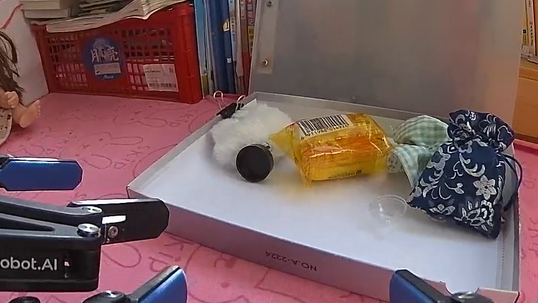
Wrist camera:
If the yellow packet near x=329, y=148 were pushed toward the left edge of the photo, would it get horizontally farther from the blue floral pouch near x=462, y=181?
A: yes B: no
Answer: A
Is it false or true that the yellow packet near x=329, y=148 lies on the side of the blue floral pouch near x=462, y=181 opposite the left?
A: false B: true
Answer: A
